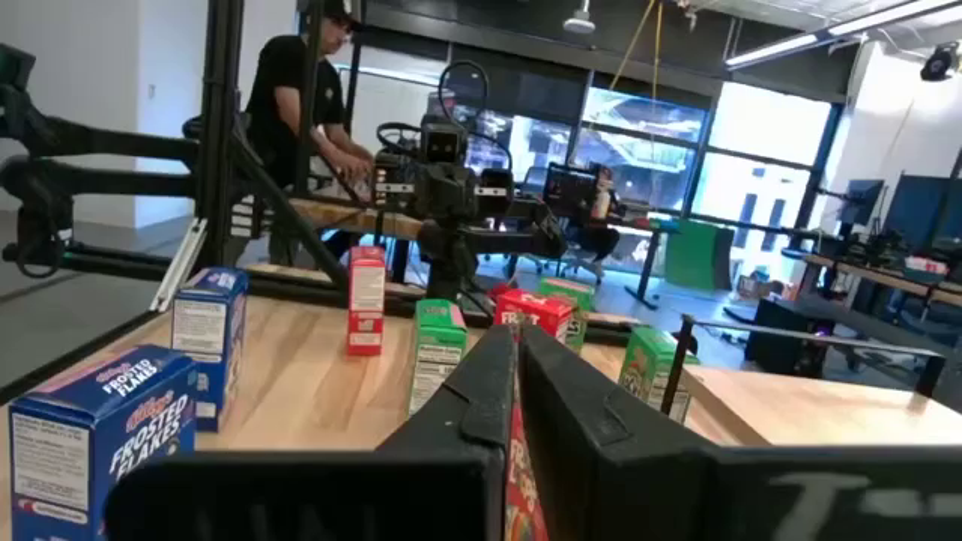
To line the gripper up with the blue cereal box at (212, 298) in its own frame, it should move 21.8 cm to the left and 10.0 cm down.
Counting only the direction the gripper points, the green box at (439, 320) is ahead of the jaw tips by 27.9 cm.
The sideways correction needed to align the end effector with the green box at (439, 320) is 4.4 cm to the left.
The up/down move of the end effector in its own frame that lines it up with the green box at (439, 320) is 13.3 cm down.
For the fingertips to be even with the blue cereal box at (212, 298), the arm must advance 25.2 cm.
